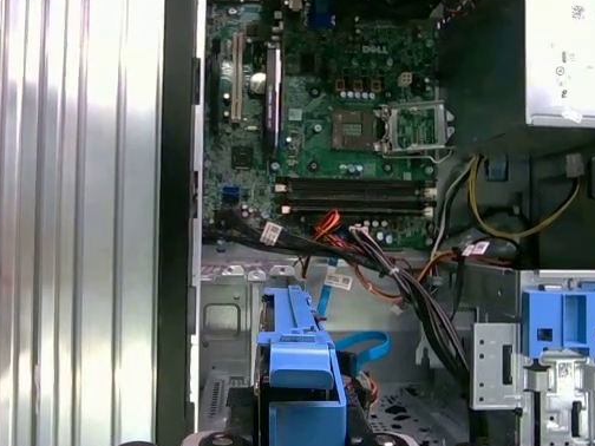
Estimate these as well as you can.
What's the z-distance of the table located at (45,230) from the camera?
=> 45.1 centimeters
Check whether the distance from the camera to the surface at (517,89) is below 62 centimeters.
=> yes
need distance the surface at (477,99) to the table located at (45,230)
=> 42.6 centimeters
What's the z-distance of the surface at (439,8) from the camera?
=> 47.0 centimeters
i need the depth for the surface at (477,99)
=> 41.8 centimeters
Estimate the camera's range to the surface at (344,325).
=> 48.6 centimeters
